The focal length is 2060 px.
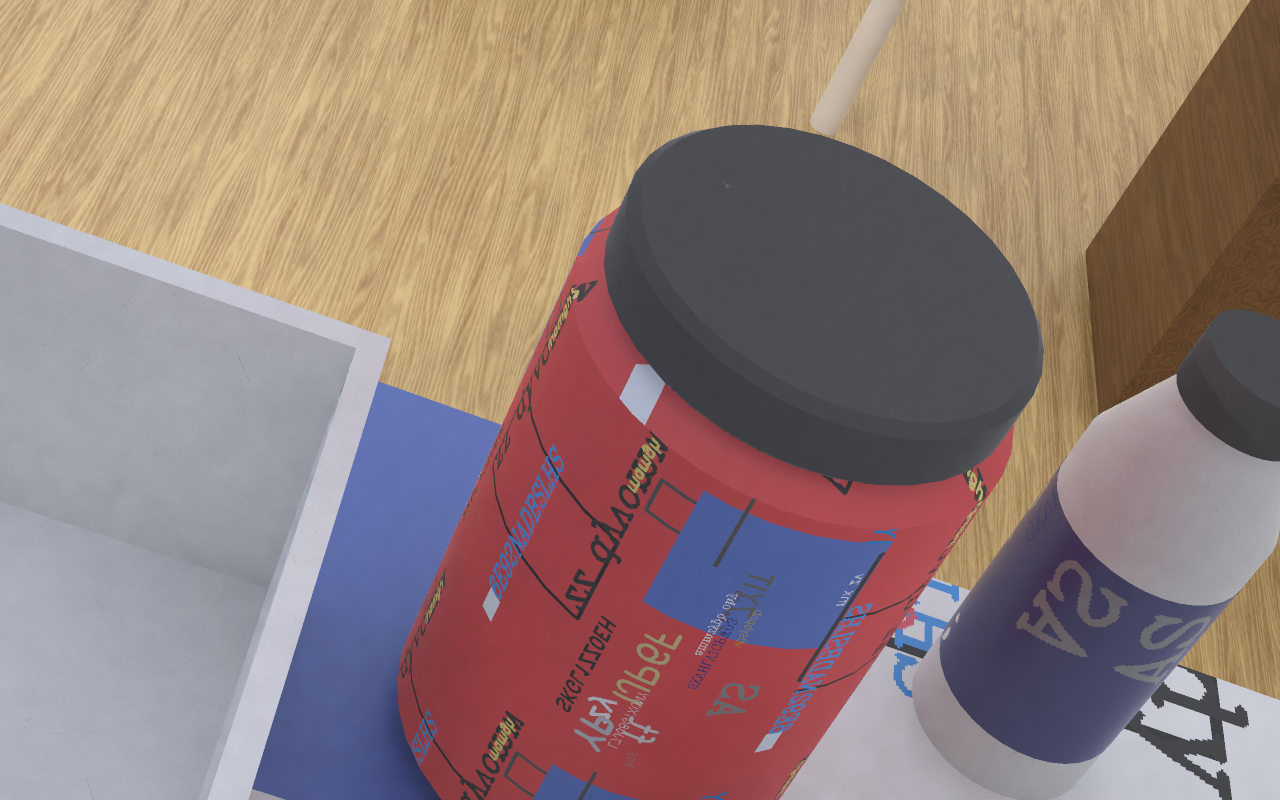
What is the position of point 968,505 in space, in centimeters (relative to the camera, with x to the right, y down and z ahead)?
(5.6, 1.8, 34.9)

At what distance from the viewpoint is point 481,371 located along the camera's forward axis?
152.0 cm

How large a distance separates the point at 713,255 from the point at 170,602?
0.15 meters

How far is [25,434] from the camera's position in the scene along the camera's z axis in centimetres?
41.1

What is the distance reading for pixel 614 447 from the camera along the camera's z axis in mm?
341

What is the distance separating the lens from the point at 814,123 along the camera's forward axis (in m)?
1.92

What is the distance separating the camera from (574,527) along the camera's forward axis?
35.5 cm

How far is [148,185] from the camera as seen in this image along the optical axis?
153.5 centimetres

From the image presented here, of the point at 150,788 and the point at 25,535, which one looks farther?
the point at 25,535

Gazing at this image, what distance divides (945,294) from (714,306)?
0.159ft

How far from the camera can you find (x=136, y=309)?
0.39 metres

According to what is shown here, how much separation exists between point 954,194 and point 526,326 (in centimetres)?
53.7

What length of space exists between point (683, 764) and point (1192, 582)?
117 mm

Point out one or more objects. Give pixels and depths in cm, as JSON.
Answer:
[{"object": "bottle", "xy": [1113, 570], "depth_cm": 42.4}]

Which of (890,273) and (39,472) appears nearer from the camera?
(890,273)

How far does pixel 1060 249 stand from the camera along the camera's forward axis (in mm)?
1924

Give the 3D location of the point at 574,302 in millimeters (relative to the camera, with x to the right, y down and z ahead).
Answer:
(-11, -17, 351)

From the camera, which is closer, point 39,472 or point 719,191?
point 719,191
